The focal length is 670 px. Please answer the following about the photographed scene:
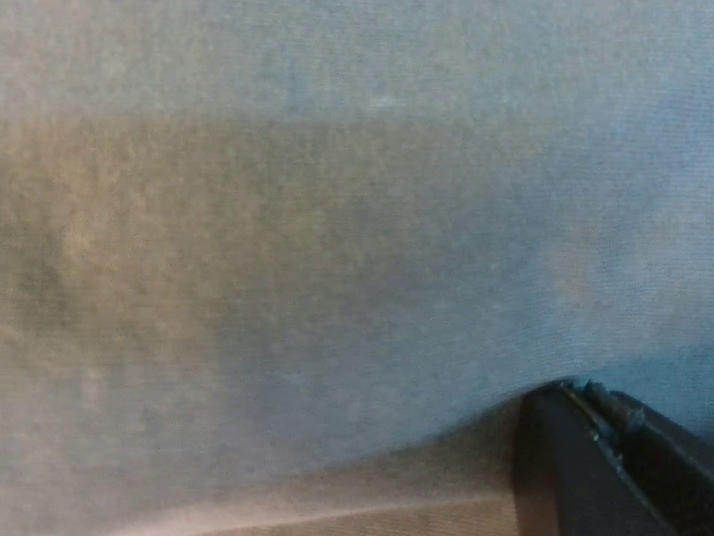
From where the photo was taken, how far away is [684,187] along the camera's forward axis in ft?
0.374

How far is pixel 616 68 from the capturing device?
0.110 m

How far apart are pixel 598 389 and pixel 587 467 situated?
0.024m

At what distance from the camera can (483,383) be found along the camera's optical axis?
0.379ft

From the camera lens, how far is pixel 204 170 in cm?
10.2

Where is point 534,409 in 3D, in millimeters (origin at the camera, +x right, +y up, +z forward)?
(29, -23, 111)

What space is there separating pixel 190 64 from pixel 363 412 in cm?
6.3

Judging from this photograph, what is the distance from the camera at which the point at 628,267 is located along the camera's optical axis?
0.115 meters

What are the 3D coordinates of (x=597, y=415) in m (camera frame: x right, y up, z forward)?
(0.037, -0.023, 0.107)

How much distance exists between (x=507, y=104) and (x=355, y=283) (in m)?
0.037

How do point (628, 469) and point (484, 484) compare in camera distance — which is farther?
point (484, 484)

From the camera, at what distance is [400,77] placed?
106mm

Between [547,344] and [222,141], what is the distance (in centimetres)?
6.3

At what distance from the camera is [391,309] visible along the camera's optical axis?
11.0 cm

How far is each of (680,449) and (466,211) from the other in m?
0.045

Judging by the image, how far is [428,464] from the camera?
120 millimetres

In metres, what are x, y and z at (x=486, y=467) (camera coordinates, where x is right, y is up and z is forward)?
(0.023, -0.035, 0.121)

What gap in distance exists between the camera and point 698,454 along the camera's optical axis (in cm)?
9.3

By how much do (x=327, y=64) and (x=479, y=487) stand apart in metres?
0.078
